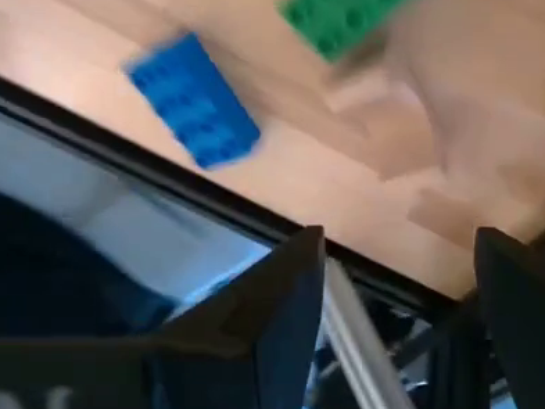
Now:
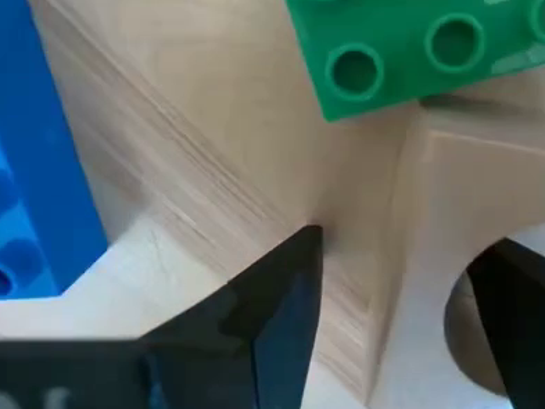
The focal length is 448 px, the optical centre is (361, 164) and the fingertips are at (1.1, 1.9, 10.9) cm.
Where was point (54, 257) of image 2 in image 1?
[241, 141]
